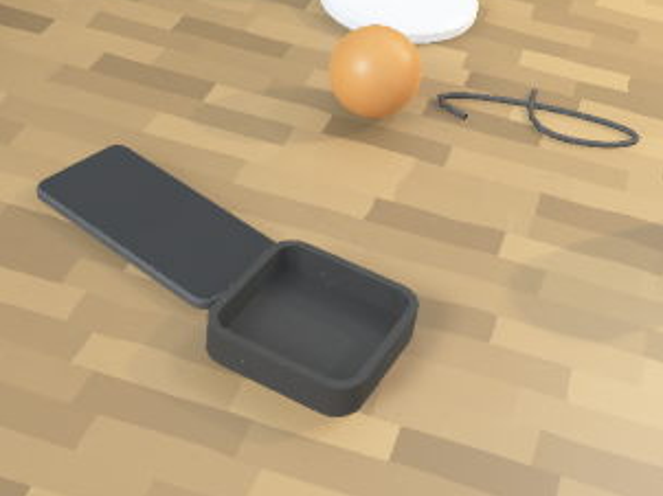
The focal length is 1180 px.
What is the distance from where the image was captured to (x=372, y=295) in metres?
0.700

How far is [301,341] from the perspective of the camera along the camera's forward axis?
0.674m

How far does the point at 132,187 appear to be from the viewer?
75.7 cm

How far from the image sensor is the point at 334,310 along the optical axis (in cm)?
69.7

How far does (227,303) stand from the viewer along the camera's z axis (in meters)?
0.664

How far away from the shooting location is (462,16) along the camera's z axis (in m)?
0.958

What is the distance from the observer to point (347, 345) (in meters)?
0.675

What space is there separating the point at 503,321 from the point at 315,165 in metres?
0.183

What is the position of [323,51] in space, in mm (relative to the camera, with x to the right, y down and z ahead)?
(-6, -154, 927)

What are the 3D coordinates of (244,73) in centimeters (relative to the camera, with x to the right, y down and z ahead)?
(-6.5, -13.1, 89.0)

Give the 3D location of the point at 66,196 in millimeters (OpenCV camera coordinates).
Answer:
(-166, -32, 743)

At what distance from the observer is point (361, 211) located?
0.776 metres

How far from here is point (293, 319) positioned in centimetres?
68.7
